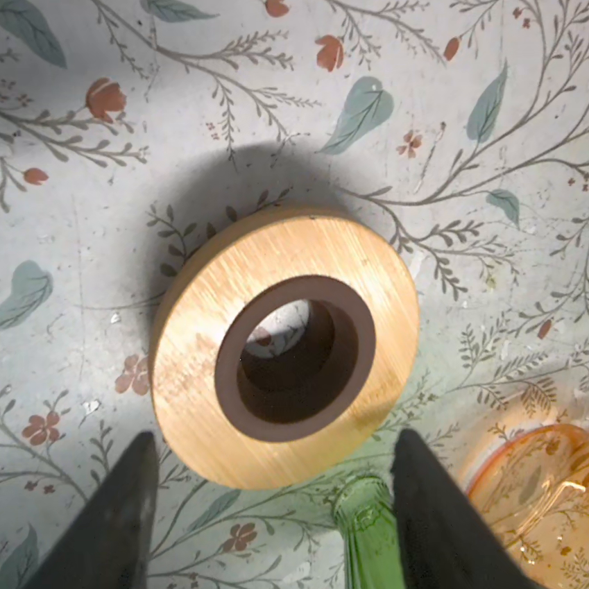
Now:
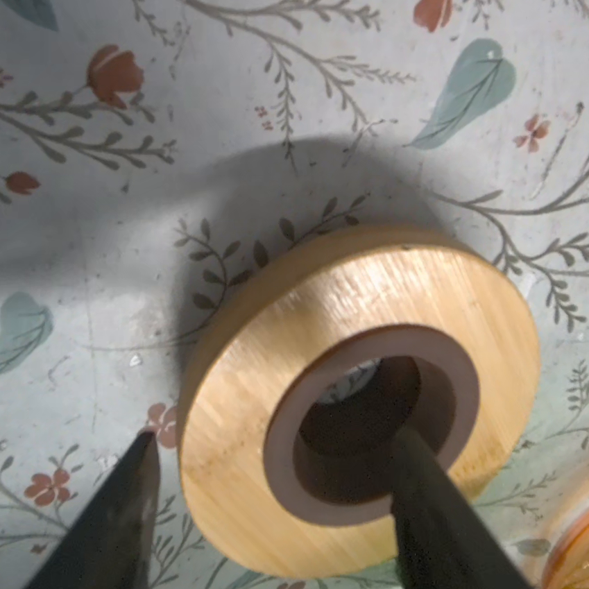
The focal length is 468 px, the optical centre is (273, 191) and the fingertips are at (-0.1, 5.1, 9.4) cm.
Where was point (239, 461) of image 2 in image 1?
[196, 384]
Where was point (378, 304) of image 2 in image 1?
[295, 260]
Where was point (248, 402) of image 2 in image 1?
[200, 336]
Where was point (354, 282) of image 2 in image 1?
[276, 243]
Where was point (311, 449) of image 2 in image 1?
[253, 385]
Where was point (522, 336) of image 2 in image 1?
[405, 289]
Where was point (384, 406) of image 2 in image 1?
[308, 354]
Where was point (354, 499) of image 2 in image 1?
[285, 420]
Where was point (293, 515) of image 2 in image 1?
[239, 431]
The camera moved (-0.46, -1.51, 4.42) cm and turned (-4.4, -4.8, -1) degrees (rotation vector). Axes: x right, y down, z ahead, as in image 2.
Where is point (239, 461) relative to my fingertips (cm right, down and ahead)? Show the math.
In image 1: (196, 384)
Lens distortion: small
With the camera's turn undone = (196, 384) rotated by (4.4, 4.8, 1) degrees = (234, 340)
Parallax in y = 340 - 461 = -121 px
Pixels from centre = 340 - 191 = 149 px
Depth = (focal length * move down - pixels from centre * move ahead) / parallax = (468 * (-1.51) - 149 * 4.42) / (-121) = (-706.68 - 658.58) / (-121) = -1365.26 / (-121) = 11.3 cm
Right of the camera ≈ -0.8 cm
Down from the camera ≈ 6.1 cm
From the fingertips = (right, down, depth) - fingertips = (-0.8, 6.1, 11.3) - (-0.1, 5.1, 9.4) = (-0.7, 1.0, 1.9) cm
Would the fingertips close on that exact spot? maybe
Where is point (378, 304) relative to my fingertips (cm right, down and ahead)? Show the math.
In image 1: (295, 260)
Lens distortion: small
With the camera's turn undone = (295, 260) rotated by (4.4, 4.8, 1) degrees = (333, 225)
Parallax in y = 225 - 304 = -79 px
Pixels from centre = 225 - 191 = 34 px
Depth = (focal length * move down - pixels from centre * move ahead) / parallax = (468 * (-1.51) - 34 * 4.42) / (-79) = (-706.68 - 150.28) / (-79) = -856.96 / (-79) = 10.8 cm
Right of the camera ≈ 2.4 cm
Down from the camera ≈ 2.4 cm
From the fingertips = (right, down, depth) - fingertips = (2.4, 2.4, 10.8) - (-0.1, 5.1, 9.4) = (2.5, -2.7, 1.4) cm
Would the fingertips close on that exact spot? no
